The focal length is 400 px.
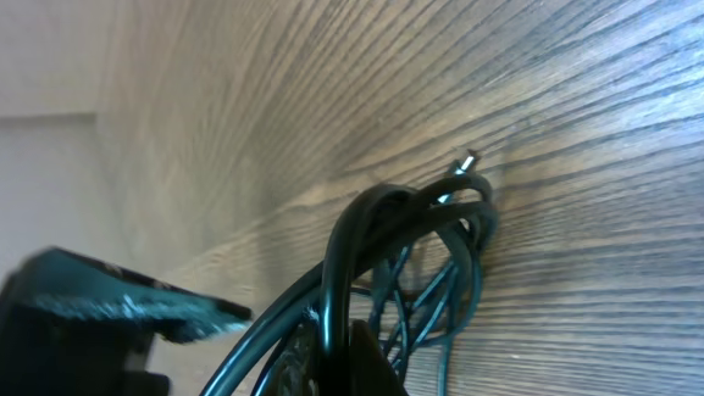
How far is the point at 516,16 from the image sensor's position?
14.9cm

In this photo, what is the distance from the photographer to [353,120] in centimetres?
22.8

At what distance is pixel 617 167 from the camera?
135 millimetres

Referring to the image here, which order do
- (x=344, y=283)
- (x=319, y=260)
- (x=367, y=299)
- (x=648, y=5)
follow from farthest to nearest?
(x=319, y=260)
(x=367, y=299)
(x=648, y=5)
(x=344, y=283)

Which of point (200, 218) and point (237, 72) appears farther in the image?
point (200, 218)

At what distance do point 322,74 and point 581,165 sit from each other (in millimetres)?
153

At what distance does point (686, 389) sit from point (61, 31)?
29.56 inches

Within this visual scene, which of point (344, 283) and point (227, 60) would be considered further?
point (227, 60)

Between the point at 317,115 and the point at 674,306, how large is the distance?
0.197 meters

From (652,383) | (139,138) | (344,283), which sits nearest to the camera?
(344,283)

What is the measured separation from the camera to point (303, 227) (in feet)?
0.963

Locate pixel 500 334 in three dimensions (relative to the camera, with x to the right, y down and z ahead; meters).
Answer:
(0.069, 0.063, 0.185)

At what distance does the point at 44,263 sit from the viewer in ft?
0.447

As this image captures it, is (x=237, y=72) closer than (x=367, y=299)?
No

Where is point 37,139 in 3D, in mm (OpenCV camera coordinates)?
(-648, -121, 795)

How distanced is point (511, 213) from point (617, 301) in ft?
0.159

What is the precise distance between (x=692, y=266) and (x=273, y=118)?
0.248 metres

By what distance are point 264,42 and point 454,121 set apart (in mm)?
167

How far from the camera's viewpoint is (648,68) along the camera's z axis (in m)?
0.123

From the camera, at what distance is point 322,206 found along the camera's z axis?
270 millimetres

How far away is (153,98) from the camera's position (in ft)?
1.637

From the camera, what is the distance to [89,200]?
83.9 centimetres

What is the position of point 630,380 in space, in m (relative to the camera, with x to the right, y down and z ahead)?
(0.103, 0.068, 0.148)
